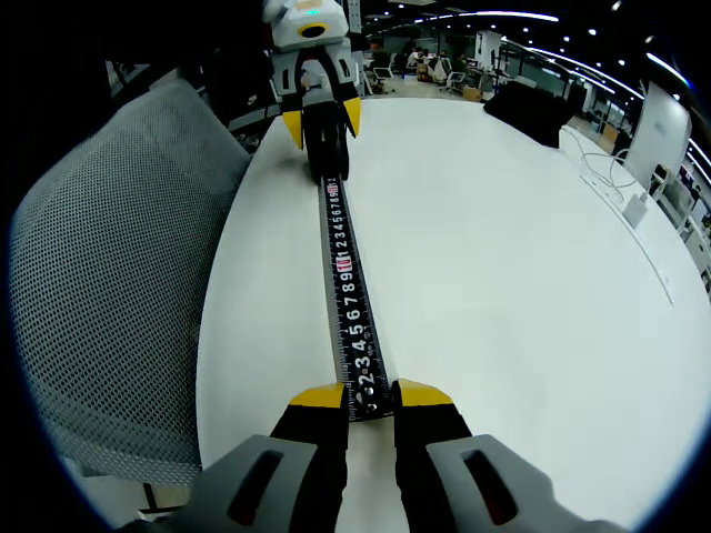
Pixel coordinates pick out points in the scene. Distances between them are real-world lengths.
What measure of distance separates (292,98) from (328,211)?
147 mm

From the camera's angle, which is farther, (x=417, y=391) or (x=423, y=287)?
(x=423, y=287)

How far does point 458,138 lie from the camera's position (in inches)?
12.98

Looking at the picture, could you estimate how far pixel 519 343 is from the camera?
0.133 metres

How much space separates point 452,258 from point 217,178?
30.2cm

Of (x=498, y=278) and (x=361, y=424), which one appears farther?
(x=498, y=278)

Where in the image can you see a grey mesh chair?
[111,278]

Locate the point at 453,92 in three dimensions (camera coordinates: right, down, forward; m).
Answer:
(1.833, -3.712, 3.551)

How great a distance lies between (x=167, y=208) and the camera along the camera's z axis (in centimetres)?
17.0

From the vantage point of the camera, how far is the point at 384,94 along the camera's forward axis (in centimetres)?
314.6

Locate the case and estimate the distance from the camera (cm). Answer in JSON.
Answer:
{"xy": [323, 134], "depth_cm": 21.0}

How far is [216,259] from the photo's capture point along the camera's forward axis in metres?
0.195

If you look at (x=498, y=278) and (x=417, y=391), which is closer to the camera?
(x=417, y=391)

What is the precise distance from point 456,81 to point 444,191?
5400 millimetres

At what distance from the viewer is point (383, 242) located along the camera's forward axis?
19.3 cm

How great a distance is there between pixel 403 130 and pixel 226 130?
0.296 meters

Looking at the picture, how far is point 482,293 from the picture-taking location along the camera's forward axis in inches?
6.25

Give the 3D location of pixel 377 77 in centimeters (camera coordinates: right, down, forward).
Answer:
(24.4, -381.8, 342.6)

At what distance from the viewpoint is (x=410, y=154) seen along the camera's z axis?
287mm
